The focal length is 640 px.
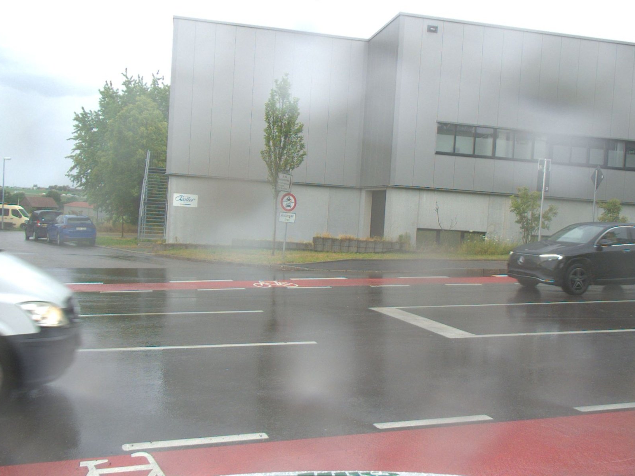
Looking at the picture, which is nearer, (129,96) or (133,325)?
(133,325)

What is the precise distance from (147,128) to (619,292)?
170ft

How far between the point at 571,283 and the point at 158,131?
49556 mm

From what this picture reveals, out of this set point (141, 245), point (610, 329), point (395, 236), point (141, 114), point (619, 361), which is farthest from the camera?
point (141, 114)

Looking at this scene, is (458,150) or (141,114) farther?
(141,114)

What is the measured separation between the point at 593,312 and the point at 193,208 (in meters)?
23.9

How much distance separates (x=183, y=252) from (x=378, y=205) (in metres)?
12.0

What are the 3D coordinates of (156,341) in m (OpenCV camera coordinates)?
(-2.02, 1.23, 8.04)

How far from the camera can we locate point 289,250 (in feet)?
91.3

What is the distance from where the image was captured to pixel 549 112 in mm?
30520

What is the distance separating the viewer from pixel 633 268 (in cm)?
1491

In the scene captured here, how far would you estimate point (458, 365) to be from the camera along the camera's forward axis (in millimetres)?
7327

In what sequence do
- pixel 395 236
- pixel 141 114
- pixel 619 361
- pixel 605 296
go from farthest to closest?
pixel 141 114, pixel 395 236, pixel 605 296, pixel 619 361

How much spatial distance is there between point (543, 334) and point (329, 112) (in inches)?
1001

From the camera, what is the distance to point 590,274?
14593 mm

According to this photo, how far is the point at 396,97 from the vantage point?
28.8 metres

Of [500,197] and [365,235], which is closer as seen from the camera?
[500,197]

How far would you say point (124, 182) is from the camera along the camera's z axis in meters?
39.5

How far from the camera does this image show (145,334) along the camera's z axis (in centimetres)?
852

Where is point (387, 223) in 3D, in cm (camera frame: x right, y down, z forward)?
(326, -63, 2983)

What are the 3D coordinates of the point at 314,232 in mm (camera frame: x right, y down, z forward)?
(-181, -292, 33779)

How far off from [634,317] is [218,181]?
24.2 metres

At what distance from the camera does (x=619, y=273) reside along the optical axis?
1488 centimetres
